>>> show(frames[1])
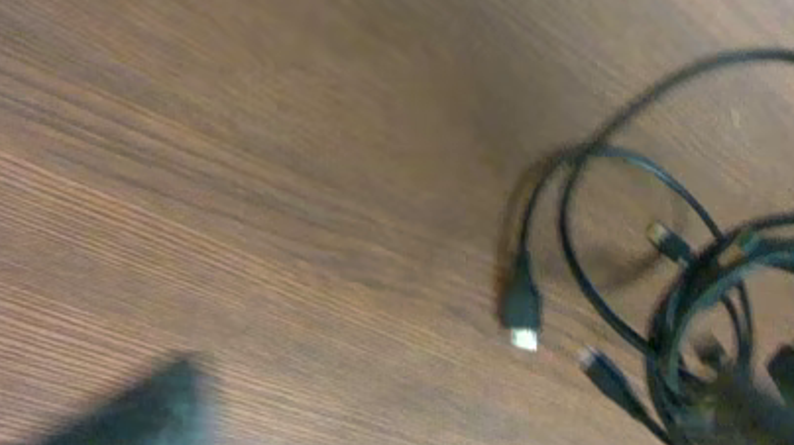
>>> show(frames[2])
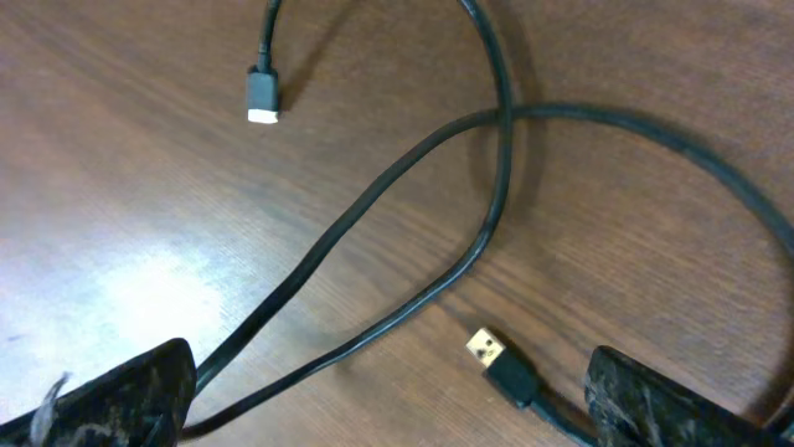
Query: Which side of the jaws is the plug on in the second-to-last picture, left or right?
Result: Right.
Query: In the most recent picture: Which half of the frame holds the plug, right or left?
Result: Left.
